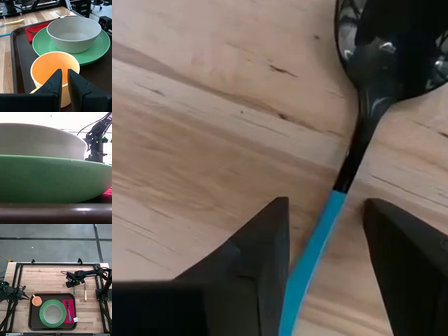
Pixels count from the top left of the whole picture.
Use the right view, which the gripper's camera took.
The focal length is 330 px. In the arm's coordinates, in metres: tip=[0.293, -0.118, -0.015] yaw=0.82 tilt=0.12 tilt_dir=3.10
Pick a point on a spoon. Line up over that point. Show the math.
Spoon: at (412, 28)
Spot straight below the gripper: (326, 209)
Gap right in the picture ≈ 0.020 m
Gap up in the picture ≈ 0.054 m
Picture right, in the arm's axes = (cos(yaw), sin(yaw)) = (cos(0.82), sin(0.82)) = (0.682, 0.731)
Picture up, in the arm's axes = (-sin(yaw), cos(yaw)) = (-0.731, 0.682)
Move = gap right * picture right + gap up * picture up = 0.020 * (0.682, 0.731) + 0.054 * (-0.731, 0.682) = (-0.026, 0.051) m
Target = tip + move = (0.293, -0.118) + (-0.026, 0.051) = (0.267, -0.067) m
Distance to move = sqrt((-0.026)^2 + 0.051^2) = 0.057 m
Lined up before the move (within 0.02 m)? 0.057 >= 0.02, so no
